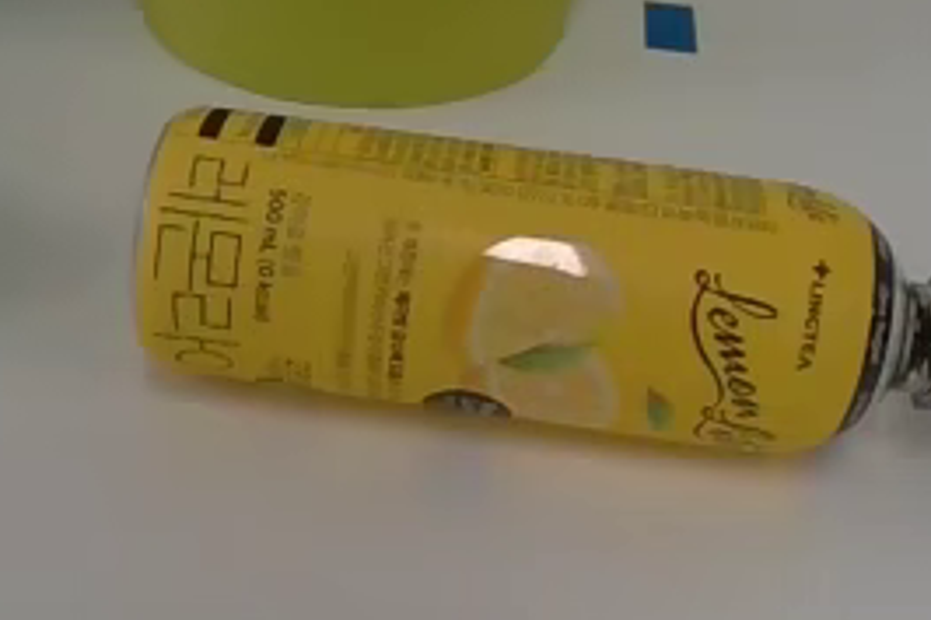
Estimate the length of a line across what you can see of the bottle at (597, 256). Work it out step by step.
Actual span ≈ 6.0 cm
Endpoints: (574, 426), (611, 163)
Apparent span = sqrt((611 - 574)^2 + (426 - 163)^2) = 266 px
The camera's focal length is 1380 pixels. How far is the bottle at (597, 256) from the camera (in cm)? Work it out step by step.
Depth = focal length * actual span / apparent span = 1380 * 6.0 / 266 = 31.1 cm
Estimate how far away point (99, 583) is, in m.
0.293
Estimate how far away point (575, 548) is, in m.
0.309
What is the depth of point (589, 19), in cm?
50.8
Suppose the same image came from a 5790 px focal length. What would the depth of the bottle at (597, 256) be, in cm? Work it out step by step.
Depth = focal length * actual span / apparent span = 5790 * 6.0 / 266 = 130.6 cm
